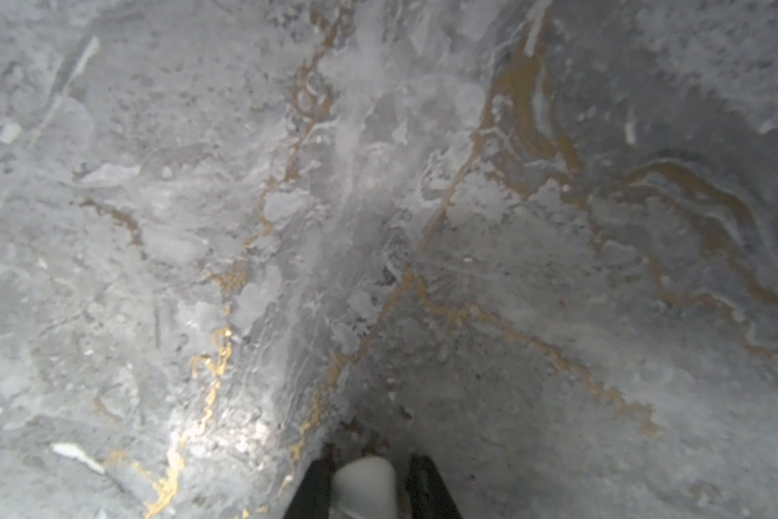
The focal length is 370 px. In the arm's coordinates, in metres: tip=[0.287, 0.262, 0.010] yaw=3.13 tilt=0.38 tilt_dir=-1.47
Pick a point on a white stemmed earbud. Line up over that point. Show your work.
White stemmed earbud: at (363, 490)
Going straight down, the gripper lands at: (366, 480)
Offset right in the picture ≈ 0.000 m
Offset up in the picture ≈ 0.000 m
Picture right, in the arm's axes = (cos(yaw), sin(yaw)) = (cos(3.13), sin(3.13)) = (-1.000, 0.012)
Picture up, in the arm's axes = (-sin(yaw), cos(yaw)) = (-0.012, -1.000)
Move = offset right × picture right + offset up × picture up = 0.000 × (-1.000, 0.012) + 0.000 × (-0.012, -1.000) = (0.000, 0.000) m
Goal = tip + move = (0.287, 0.262) + (0.000, 0.000) = (0.287, 0.262) m
Distance to move = √(0.000² + 0.000²) = 0.000 m
Already lined up (within 0.02 m)? 0.000 < 0.02, so yes
